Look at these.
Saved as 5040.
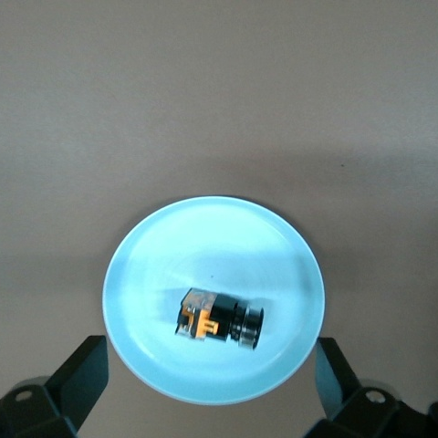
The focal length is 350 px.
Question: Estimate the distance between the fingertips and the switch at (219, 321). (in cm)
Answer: It measures 11.3 centimeters.

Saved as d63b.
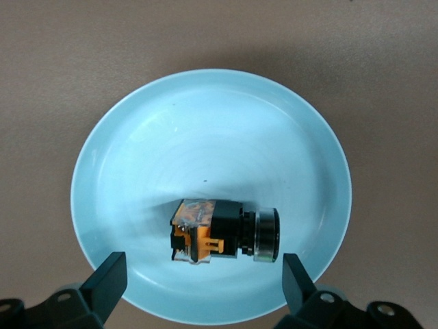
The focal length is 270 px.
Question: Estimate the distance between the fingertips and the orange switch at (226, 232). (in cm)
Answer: About 2.7 centimeters from the orange switch at (226, 232).

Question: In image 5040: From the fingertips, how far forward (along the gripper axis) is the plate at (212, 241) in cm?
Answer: I'd say 14.0 centimeters.

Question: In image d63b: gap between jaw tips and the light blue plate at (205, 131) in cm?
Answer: It measures 8.6 centimeters.

